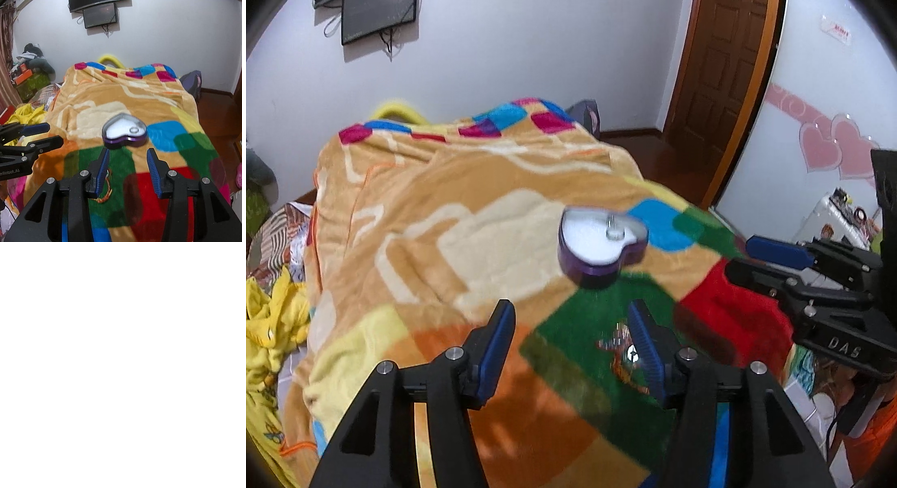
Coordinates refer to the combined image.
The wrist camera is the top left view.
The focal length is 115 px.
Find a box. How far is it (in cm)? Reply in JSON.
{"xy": [124, 131], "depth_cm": 26.1}
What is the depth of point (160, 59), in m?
1.241
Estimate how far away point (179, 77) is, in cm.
136.8
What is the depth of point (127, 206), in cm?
15.4
